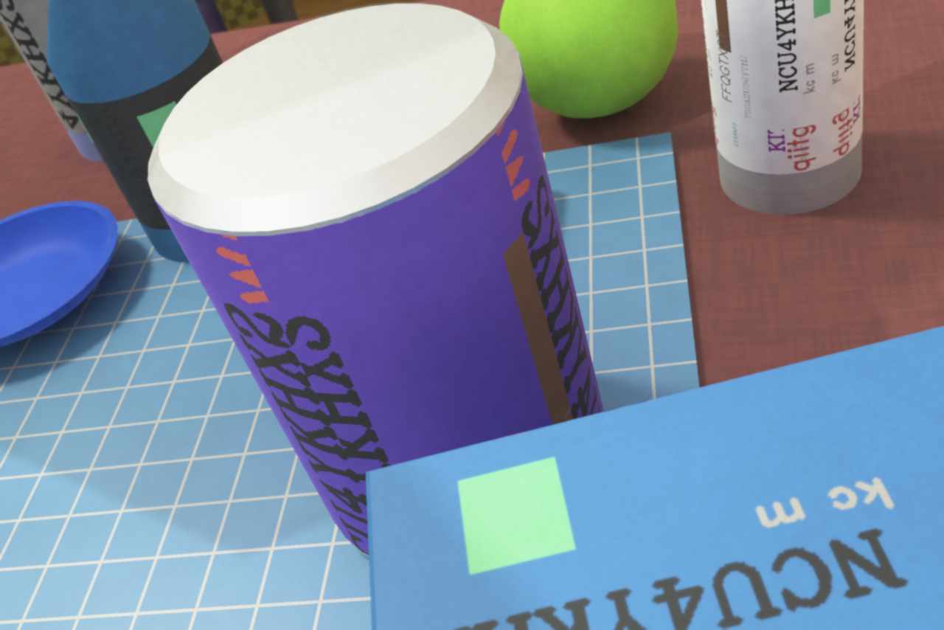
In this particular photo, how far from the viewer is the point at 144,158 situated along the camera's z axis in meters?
0.332

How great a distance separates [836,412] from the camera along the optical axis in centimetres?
12.7

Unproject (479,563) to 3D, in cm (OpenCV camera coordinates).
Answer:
(0.1, 3.0, 12.4)

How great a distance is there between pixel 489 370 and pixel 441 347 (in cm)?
1.3

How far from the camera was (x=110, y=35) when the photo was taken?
1.011 ft

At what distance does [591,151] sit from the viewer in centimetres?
35.1

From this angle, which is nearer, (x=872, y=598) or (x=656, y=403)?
(x=872, y=598)

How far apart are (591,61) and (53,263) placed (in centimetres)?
20.9

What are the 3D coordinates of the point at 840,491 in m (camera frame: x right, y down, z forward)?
(0.043, 0.021, 0.119)

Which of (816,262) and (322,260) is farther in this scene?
(816,262)

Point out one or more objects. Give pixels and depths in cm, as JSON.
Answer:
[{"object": "can", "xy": [380, 240], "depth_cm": 17.0}]

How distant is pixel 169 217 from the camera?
18.1 cm

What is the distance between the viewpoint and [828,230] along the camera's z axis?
296 millimetres

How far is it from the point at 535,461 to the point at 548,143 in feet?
0.811

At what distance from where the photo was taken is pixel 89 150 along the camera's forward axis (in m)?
0.439

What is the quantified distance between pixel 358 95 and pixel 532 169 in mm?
35

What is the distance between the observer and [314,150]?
0.175 m

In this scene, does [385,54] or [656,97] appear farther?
[656,97]
